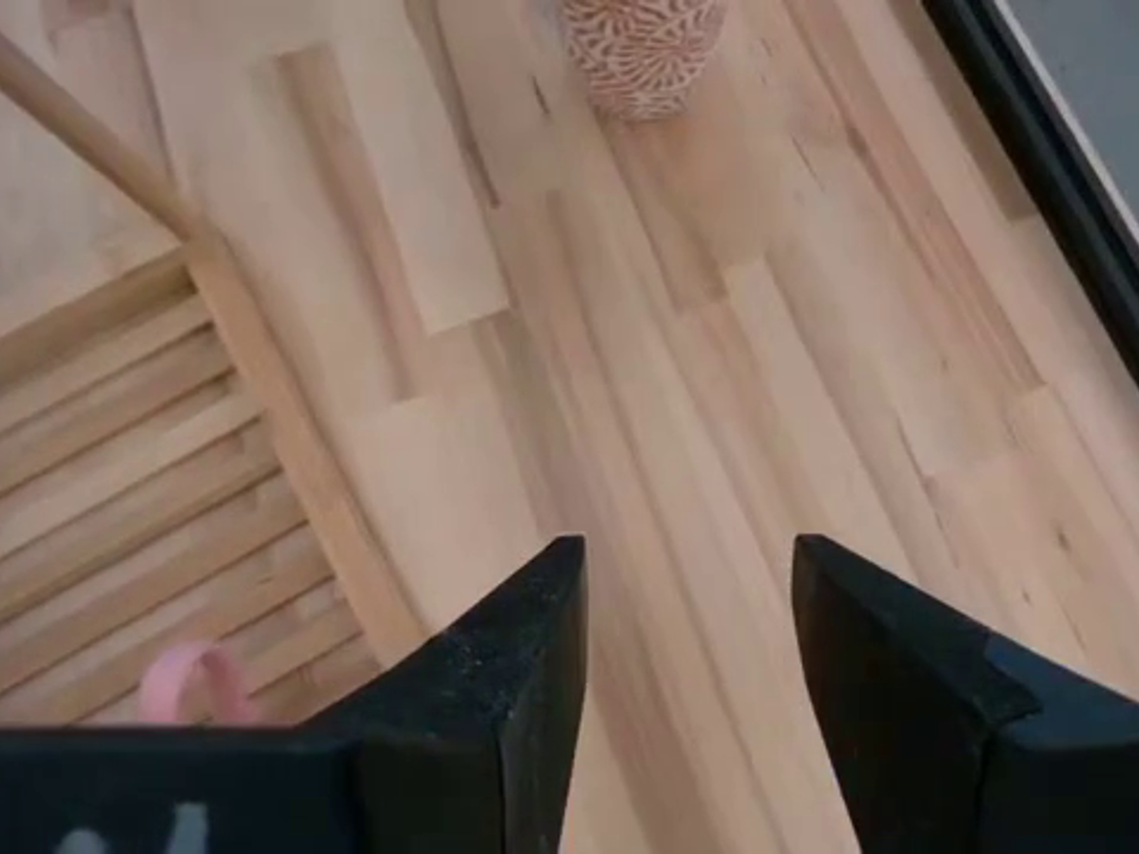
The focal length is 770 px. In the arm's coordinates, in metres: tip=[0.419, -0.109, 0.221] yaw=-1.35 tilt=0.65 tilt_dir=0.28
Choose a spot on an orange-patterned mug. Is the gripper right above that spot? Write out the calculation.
Orange-patterned mug: at (644, 43)
Going straight down, the gripper lands at: (678, 629)
Gap right in the image ~ -0.011 m
Gap up in the image ~ 0.234 m
Image right, in the arm's axes = (cos(yaw), sin(yaw)) = (cos(-1.35), sin(-1.35)) = (0.219, -0.976)
Image up, in the arm's axes = (-sin(yaw), cos(yaw)) = (0.976, 0.219)
Move = gap right * image right + gap up * image up = -0.011 * (0.219, -0.976) + 0.234 * (0.976, 0.219) = (0.226, 0.062) m
Target = tip + move = (0.419, -0.109) + (0.226, 0.062) = (0.645, -0.047) m
Distance to move = sqrt(0.226**2 + 0.062**2) = 0.234 m
Lined up (within 0.02 m)? 0.234 >= 0.02, so no
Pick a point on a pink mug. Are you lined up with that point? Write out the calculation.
Pink mug: at (183, 672)
Going straight down, the gripper lands at: (678, 629)
Gap right in the image ~ -0.159 m
Gap up in the image ~ -0.018 m
Image right, in the arm's axes = (cos(yaw), sin(yaw)) = (cos(-1.35), sin(-1.35)) = (0.219, -0.976)
Image up, in the arm's axes = (-sin(yaw), cos(yaw)) = (0.976, 0.219)
Move = gap right * image right + gap up * image up = -0.159 * (0.219, -0.976) + (-0.018) * (0.976, 0.219) = (-0.052, 0.151) m
Target = tip + move = (0.419, -0.109) + (-0.052, 0.151) = (0.367, 0.042) m
Distance to move = sqrt((-0.052)**2 + 0.151**2) = 0.160 m
Lined up (within 0.02 m)? 0.160 >= 0.02, so no
